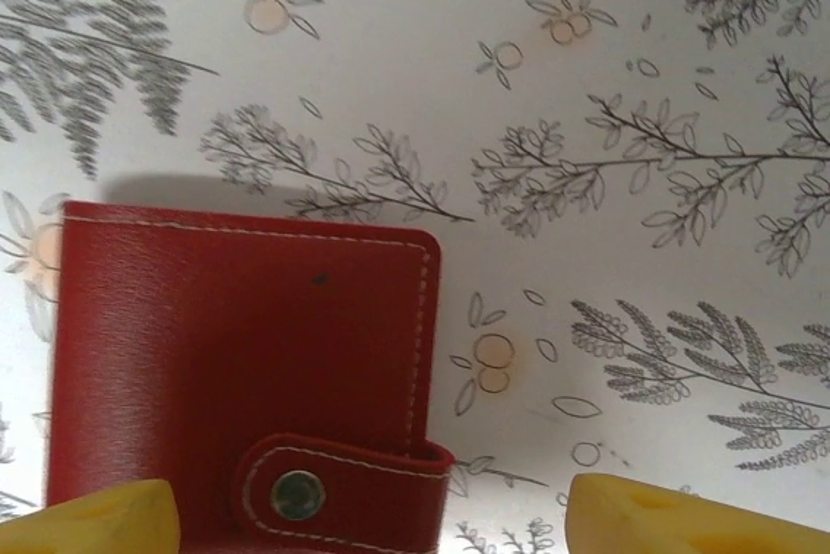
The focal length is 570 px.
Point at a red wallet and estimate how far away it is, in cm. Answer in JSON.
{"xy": [243, 358], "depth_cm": 9.7}
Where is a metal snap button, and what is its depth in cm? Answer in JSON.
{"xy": [298, 494], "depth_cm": 9.6}
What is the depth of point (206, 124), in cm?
12.1
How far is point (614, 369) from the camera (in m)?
0.13
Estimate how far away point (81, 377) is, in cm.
10.1
